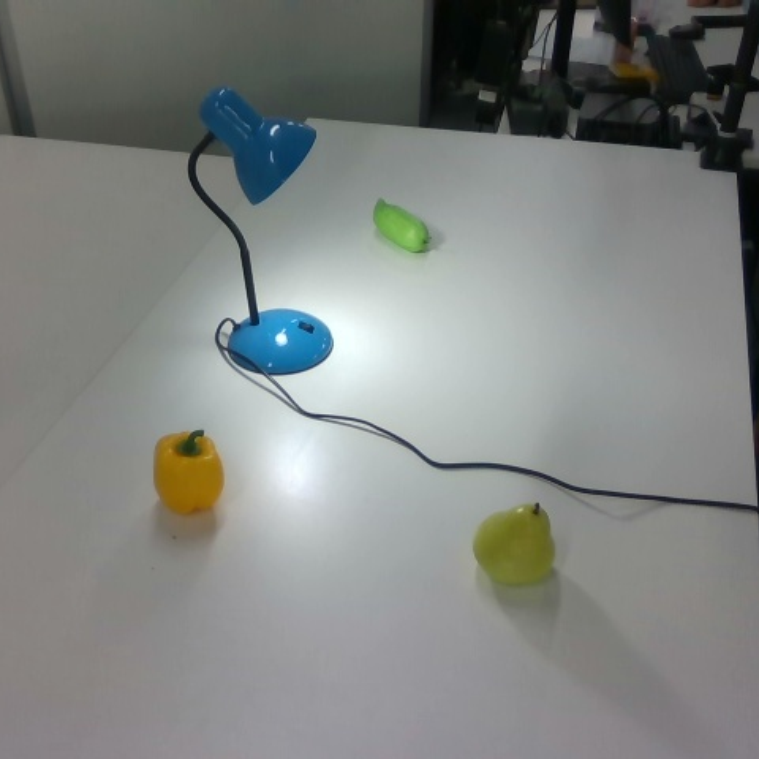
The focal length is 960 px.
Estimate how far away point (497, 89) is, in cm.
93.1
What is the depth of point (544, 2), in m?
0.919
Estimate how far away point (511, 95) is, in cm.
104.7
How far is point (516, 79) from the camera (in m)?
1.036
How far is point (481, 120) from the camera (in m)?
0.974
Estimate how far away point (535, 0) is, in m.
0.915
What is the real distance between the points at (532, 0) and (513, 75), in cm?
12.5
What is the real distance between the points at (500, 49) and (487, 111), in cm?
6.6
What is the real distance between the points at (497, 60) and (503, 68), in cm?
1.0
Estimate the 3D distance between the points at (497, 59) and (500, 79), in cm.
1.9
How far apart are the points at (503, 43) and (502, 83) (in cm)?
3.8
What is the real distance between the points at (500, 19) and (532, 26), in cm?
5.4
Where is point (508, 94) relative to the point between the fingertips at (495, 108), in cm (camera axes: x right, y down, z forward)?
2.0, -2.4, 3.0
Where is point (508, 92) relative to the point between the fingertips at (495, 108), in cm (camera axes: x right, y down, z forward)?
2.0, -2.5, 2.9
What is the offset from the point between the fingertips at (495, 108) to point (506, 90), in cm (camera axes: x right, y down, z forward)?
1.8, -2.7, 2.9
